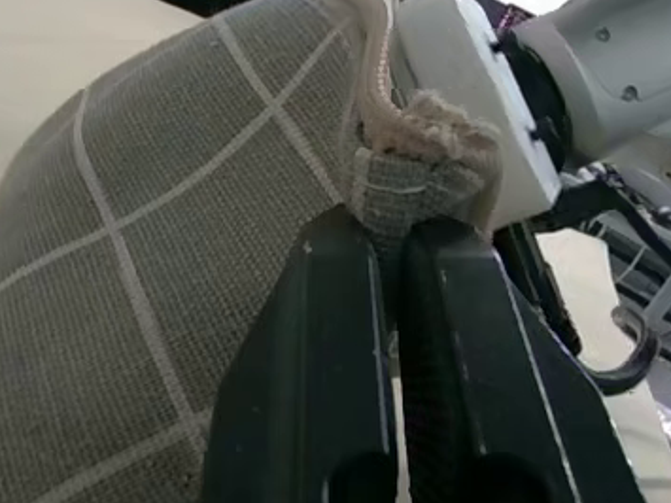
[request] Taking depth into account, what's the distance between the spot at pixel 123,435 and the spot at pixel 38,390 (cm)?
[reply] Best guess: 1.8 centimeters.
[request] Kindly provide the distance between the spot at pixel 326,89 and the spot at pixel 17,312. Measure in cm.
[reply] Around 6.7 centimeters, point to point.
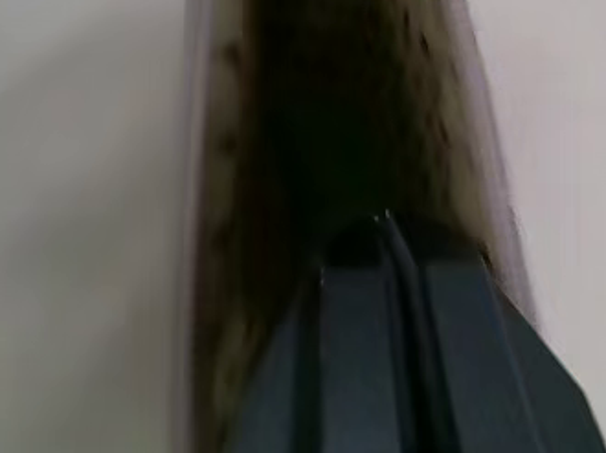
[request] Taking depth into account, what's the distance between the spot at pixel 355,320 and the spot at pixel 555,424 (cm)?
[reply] Best guess: 2.0 centimeters.
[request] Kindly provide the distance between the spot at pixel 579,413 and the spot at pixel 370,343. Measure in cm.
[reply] Around 1.9 centimeters, point to point.
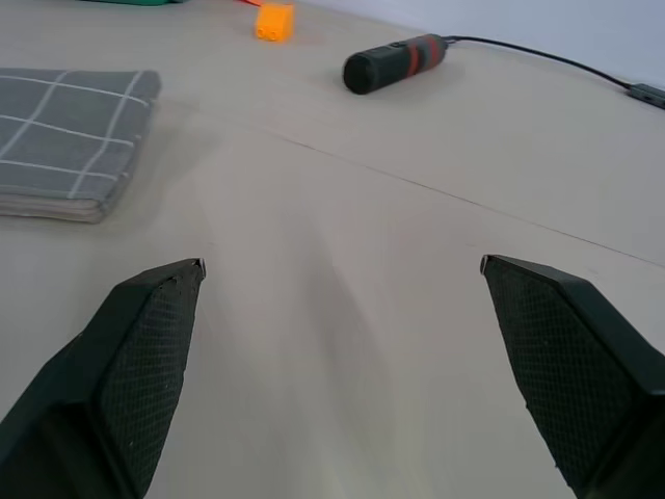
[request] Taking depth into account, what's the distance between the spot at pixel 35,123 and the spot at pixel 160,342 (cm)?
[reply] Best guess: 24.2 centimeters.
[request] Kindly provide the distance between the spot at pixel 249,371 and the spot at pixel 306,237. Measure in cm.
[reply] Around 8.7 centimeters, point to point.
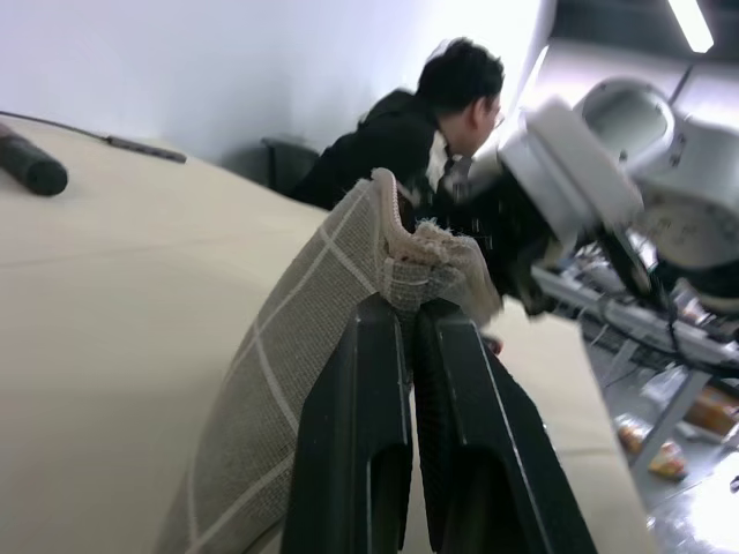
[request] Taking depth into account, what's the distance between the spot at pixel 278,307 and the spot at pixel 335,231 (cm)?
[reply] Best guess: 2.8 centimeters.
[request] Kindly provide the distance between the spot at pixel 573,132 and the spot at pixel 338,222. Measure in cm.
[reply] Around 8.6 centimeters, point to point.
